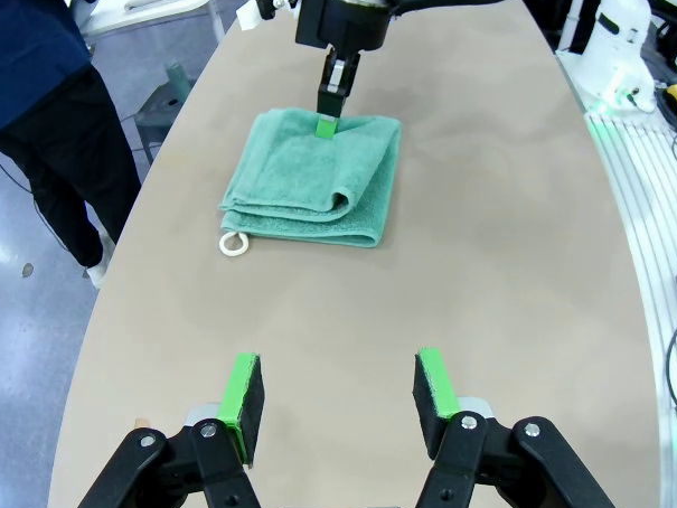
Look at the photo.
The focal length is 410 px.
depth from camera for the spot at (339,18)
It's 13.1 inches away.

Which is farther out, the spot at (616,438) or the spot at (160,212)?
The spot at (160,212), I'd say.

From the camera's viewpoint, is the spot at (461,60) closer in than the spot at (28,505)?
yes

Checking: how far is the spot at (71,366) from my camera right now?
Roughly 50.4 inches.

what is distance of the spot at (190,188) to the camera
Looks like 18.5 inches.

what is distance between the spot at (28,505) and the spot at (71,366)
Straight line: 24.3 inches.

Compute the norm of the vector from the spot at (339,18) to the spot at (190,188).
10.4 inches or so.

